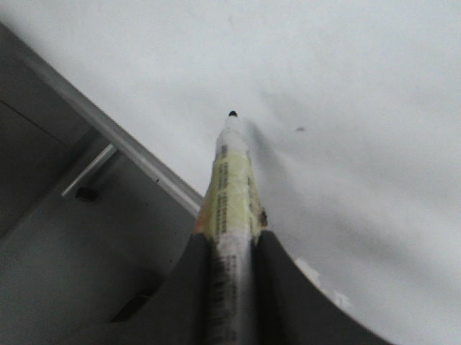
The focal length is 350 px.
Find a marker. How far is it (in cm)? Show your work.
Location: (229, 218)
Edges: (195, 226), (260, 230)
Apparent size = √((260 - 195)² + (230 - 226)²) = 65 px
True size ≈ 2.4 cm
Distance = focal length · true size / apparent size = 350 · 2.4 / 65 = 12.9 cm
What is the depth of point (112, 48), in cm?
26.2
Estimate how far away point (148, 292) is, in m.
1.008
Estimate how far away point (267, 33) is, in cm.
18.3
